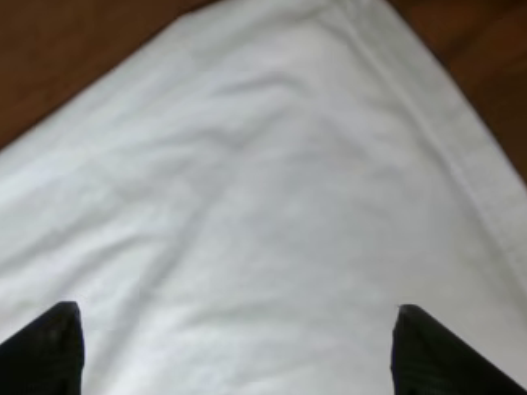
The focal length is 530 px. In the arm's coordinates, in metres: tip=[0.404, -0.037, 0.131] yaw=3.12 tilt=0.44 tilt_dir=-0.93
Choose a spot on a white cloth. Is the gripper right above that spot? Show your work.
White cloth: at (266, 190)
Spot straight below the gripper: (330, 206)
Gap right in the picture ≈ -0.028 m
Gap up in the picture ≈ 0.006 m
Picture right, in the arm's axes = (cos(yaw), sin(yaw)) = (cos(3.12), sin(3.12)) = (-1.000, 0.022)
Picture up, in the arm's axes = (-sin(yaw), cos(yaw)) = (-0.022, -1.000)
Move = gap right · picture right + gap up · picture up = -0.028 · (-1.000, 0.022) + 0.006 · (-0.022, -1.000) = (0.028, -0.007) m
New position = tip + move = (0.404, -0.037) + (0.028, -0.007) = (0.432, -0.044) m
Length of the move = √(0.028² + (-0.007)²) = 0.029 m
Lined up (within 0.02 m)? 0.029 ≥ 0.02, so no
